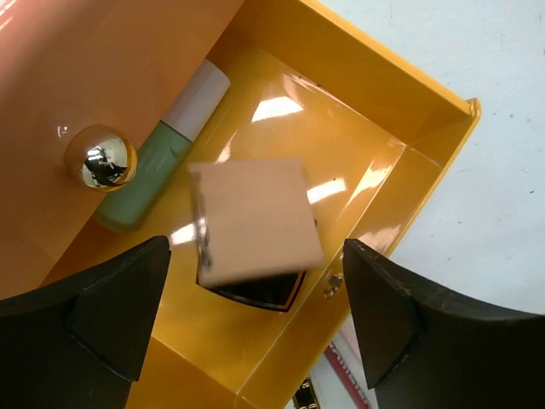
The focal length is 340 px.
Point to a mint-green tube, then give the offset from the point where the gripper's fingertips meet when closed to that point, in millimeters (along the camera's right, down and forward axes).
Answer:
(149, 169), offset (-65, -39, 50)

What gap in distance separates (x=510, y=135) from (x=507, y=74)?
59 millimetres

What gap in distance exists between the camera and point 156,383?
0.634ft

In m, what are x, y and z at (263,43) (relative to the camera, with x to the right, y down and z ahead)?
(-0.002, -0.104, 0.211)

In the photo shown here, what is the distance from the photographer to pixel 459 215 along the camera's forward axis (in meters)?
0.322

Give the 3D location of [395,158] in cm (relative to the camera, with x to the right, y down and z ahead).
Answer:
(8.7, -3.3, 22.3)

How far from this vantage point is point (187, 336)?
22.9cm

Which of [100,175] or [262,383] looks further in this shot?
[262,383]

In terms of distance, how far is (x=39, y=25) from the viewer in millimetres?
78

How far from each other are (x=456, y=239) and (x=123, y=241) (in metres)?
0.298

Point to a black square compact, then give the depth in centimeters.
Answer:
(256, 290), 20.7 centimeters

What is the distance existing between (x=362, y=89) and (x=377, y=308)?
13.4 centimetres

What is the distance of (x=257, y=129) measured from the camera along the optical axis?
22.2 centimetres

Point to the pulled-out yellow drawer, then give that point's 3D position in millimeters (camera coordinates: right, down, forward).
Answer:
(400,101), at (72, -56, 177)

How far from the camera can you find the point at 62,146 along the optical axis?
105mm

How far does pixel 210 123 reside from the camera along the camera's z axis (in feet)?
0.724

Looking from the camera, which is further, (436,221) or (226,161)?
(436,221)

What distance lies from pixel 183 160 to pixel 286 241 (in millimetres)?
88

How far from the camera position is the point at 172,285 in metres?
0.229
